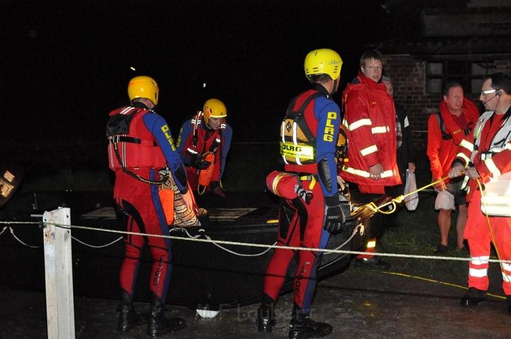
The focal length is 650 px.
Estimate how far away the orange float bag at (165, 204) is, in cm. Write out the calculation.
Edges: (165, 188), (170, 225)
True size ≈ 31.7 cm
Size in the image = √((170 − 165)² + (225 − 188)²) = 37 px
Distance = focal length × true size ÷ size in the image = 650 × 31.7 ÷ 37 = 556.9 cm
